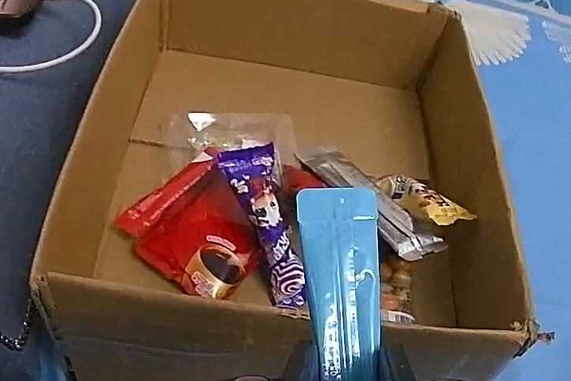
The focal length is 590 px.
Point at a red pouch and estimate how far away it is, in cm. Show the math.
Location: (201, 245)
Edge pixels: (174, 208), (253, 267)
Apparent size = √((253 − 174)² + (267 − 208)²) = 99 px
Real size ≈ 7.1 cm
Distance from the camera = focal length × real size ÷ apparent size = 590 × 7.1 ÷ 99 = 42.3 cm
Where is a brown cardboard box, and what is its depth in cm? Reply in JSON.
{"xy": [373, 76], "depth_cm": 57.7}
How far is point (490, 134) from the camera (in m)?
0.421
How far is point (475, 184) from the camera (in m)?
0.432
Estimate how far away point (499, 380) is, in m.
0.434
